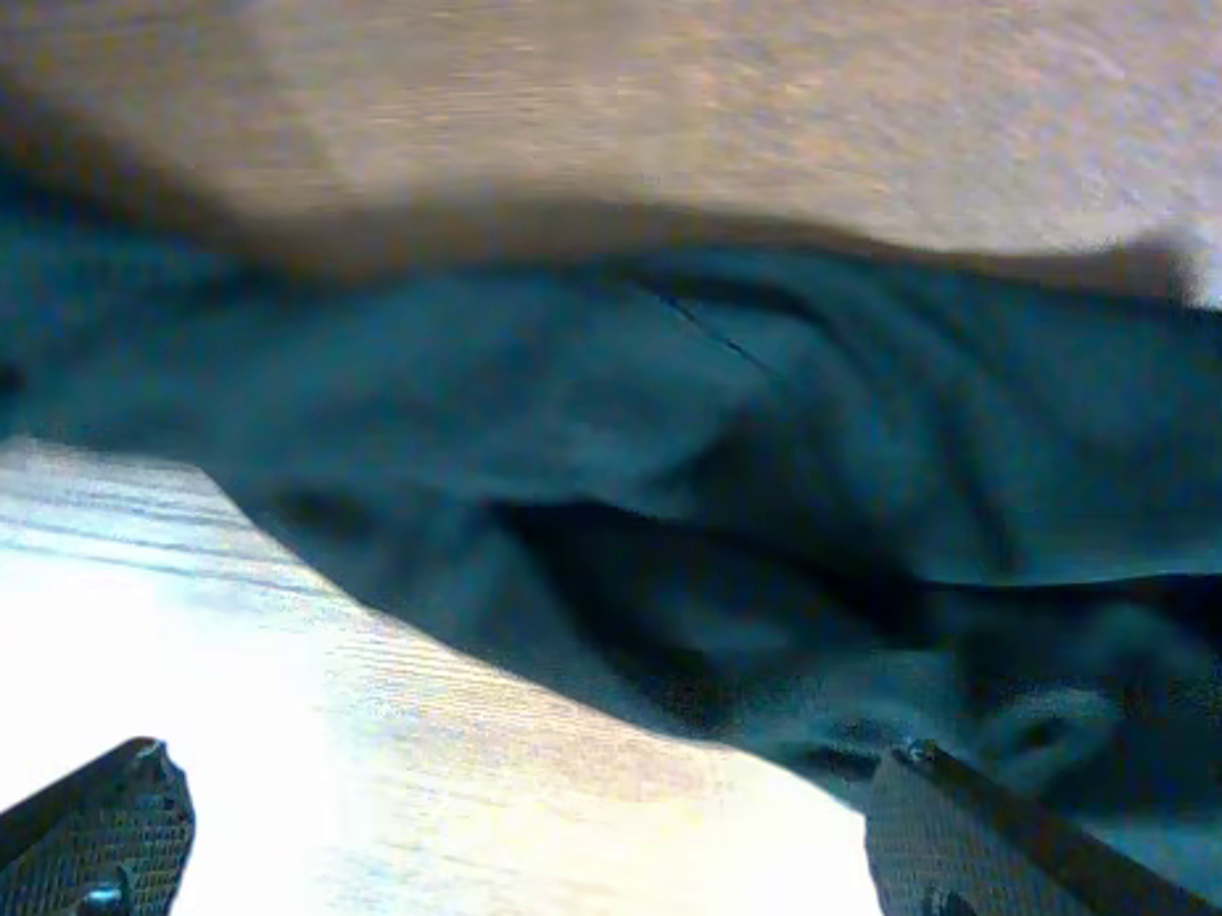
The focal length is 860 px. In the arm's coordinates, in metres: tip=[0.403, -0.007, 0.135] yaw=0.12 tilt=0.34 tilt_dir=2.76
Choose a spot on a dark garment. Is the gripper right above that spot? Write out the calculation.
Dark garment: pixel (777, 489)
Spot straight below the gripper: (685, 471)
Offset right in the picture ≈ 0.023 m
Offset up in the picture ≈ -0.004 m
Picture right, in the arm's axes = (cos(yaw), sin(yaw)) = (cos(0.12), sin(0.12)) = (0.993, 0.120)
Picture up, in the arm's axes = (-sin(yaw), cos(yaw)) = (-0.120, 0.993)
Move = offset right × picture right + offset up × picture up = 0.023 × (0.993, 0.120) + (-0.004) × (-0.120, 0.993) = (0.023, -0.001) m
Goal = tip + move = (0.403, -0.007) + (0.023, -0.001) = (0.426, -0.008) m
Distance to move = √(0.023² + (-0.001)²) = 0.023 m
Lined up (within 0.02 m)? 0.023 ≥ 0.02, so no
